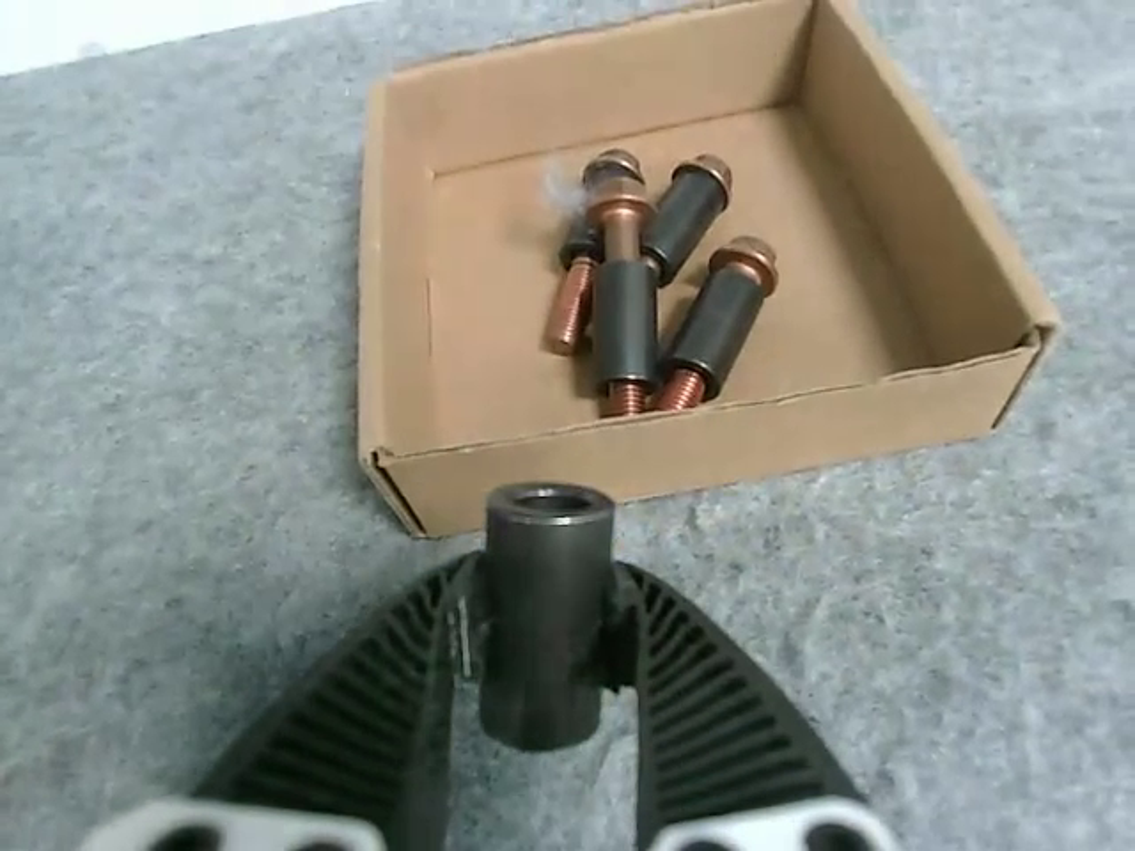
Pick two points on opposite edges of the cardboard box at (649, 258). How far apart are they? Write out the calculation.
Physical size ≈ 16.1 cm
Endpoints: (360, 311), (983, 197)
Size in pixels = √((983 − 360)² + (311 − 197)²) = 633 px
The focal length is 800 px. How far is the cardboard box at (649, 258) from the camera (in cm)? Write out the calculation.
Depth = focal length × physical size / size in pixels = 800 × 16.1 / 633 = 20.3 cm
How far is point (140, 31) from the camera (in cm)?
38.0
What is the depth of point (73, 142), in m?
0.345
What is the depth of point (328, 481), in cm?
22.3
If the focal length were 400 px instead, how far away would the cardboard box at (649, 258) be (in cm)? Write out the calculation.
Depth = focal length × physical size / size in pixels = 400 × 16.1 / 633 = 10.2 cm
